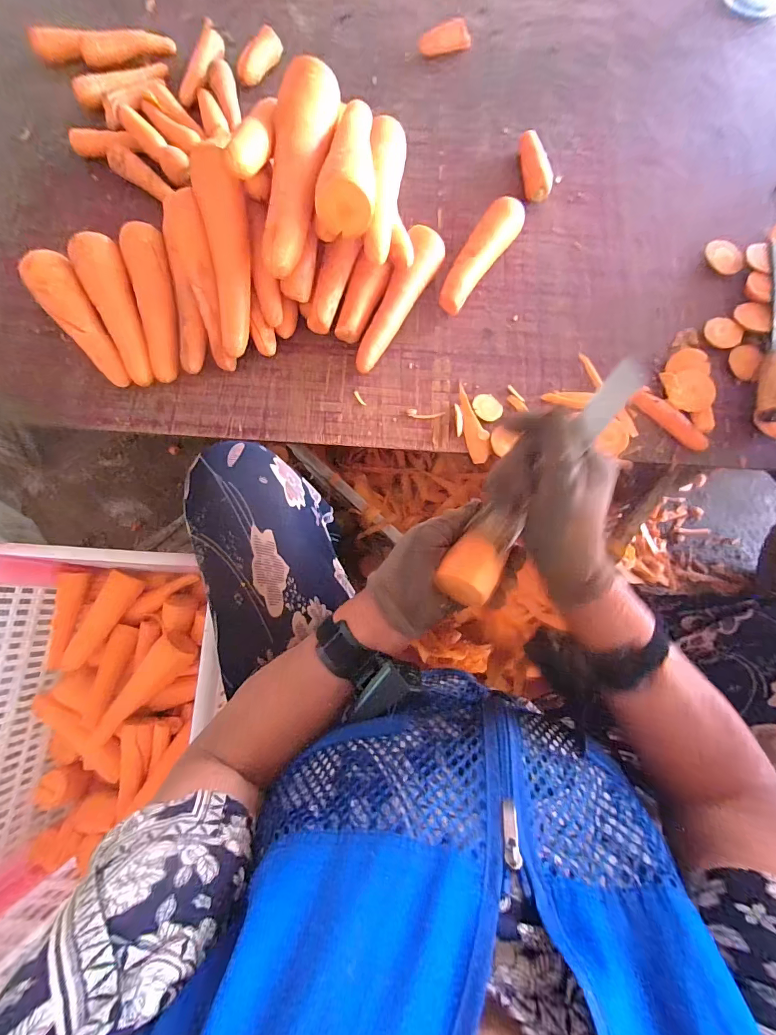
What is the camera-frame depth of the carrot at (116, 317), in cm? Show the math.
Opposite edges: (82, 231), (151, 384)
Real size across the line of sight ≈ 21.4 cm
Size in pixels = √((151 - 82)² + (384 - 231)²) = 168 px
Focal length ≈ 390 px
Distance from the camera = focal length · real size / size in pixels = 390 · 21.4 / 168 = 49.7 cm
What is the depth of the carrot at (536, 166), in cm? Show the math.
Opposite edges: (529, 129), (541, 202)
Real size across the line of sight ≈ 10.6 cm
Size in pixels = √((541 - 529)² + (202 - 129)²) = 74 px
Distance from the camera = focal length · real size / size in pixels = 390 · 10.6 / 74 = 55.9 cm
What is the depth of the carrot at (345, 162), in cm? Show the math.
Opposite edges: (350, 100), (350, 238)
Real size across the line of sight ≈ 14.7 cm
Size in pixels = 238 - 100 = 138 px
Distance from the camera = focal length · real size / size in pixels = 390 · 14.7 / 138 = 41.5 cm
